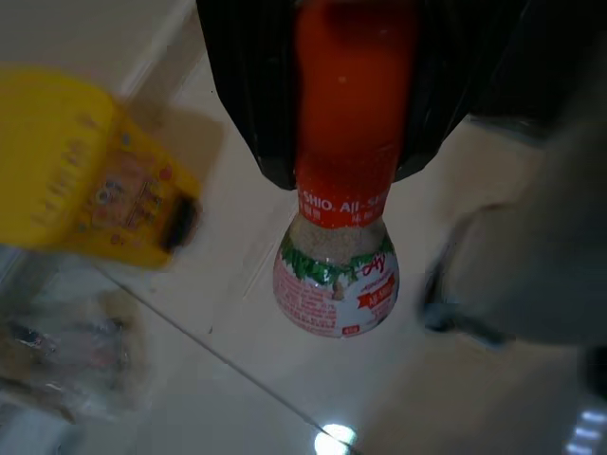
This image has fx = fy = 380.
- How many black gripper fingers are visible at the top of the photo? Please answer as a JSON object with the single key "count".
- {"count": 2}
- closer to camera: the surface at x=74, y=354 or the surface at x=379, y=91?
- The surface at x=379, y=91
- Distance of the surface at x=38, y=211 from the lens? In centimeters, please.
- About 38.0cm
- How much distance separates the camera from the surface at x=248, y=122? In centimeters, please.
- About 7.1cm
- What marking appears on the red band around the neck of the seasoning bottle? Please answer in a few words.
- White printed lettering
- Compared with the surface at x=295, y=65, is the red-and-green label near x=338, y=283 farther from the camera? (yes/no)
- Yes
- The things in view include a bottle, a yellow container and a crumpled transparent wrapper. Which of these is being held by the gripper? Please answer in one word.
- Bottle
